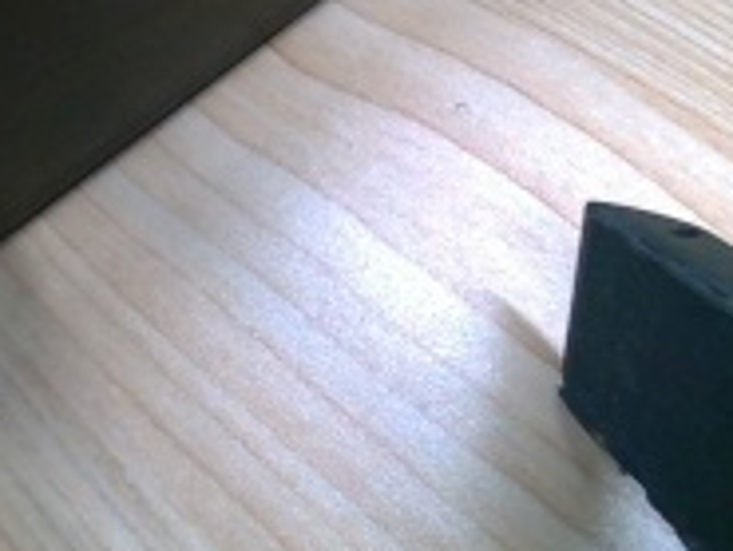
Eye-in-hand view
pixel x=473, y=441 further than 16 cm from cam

No.

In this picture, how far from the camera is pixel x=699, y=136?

13.1 cm.

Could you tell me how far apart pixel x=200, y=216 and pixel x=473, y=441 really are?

4.4 cm.

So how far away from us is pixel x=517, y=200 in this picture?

12.2 cm.

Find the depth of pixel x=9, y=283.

10.4 cm.

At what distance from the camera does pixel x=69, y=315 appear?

10.3 cm.

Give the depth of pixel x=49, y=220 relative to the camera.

10.8 cm.

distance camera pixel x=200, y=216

11.2 cm.

